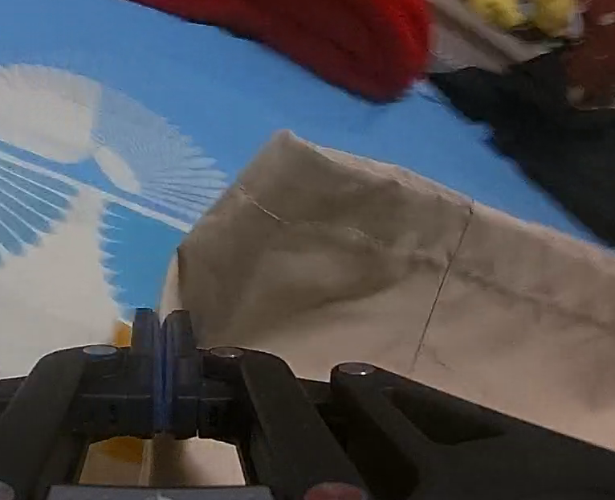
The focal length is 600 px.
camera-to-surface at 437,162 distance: 34.2 inches
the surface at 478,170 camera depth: 37.6 inches
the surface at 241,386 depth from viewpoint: 4.0 inches
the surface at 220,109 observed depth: 24.8 inches
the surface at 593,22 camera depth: 63.4 inches
